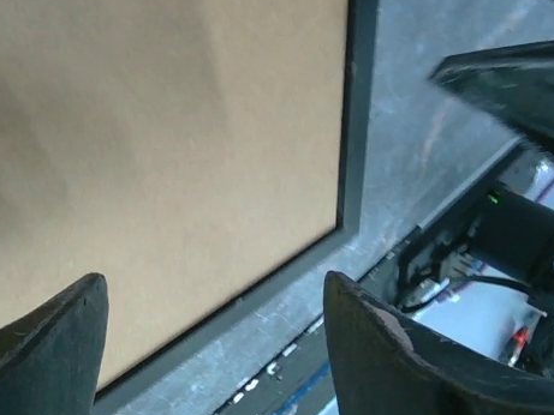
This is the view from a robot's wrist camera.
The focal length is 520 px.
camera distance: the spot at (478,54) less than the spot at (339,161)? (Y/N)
Y
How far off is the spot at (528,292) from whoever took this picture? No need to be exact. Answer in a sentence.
Measured from the camera, the spot at (528,292) is 41 cm away.
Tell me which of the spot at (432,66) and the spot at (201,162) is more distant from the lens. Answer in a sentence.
Depth comparison of the spot at (432,66) and the spot at (201,162): the farther is the spot at (432,66).
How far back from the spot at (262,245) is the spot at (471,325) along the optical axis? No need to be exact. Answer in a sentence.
Compared with the spot at (262,245), the spot at (471,325) is farther from the lens by 30 cm.
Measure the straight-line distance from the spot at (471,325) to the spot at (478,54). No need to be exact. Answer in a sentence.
The real-world distance between the spot at (471,325) and the spot at (478,54) is approximately 43 cm.
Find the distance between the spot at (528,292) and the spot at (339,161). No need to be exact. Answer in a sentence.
The spot at (528,292) and the spot at (339,161) sit about 22 cm from each other.
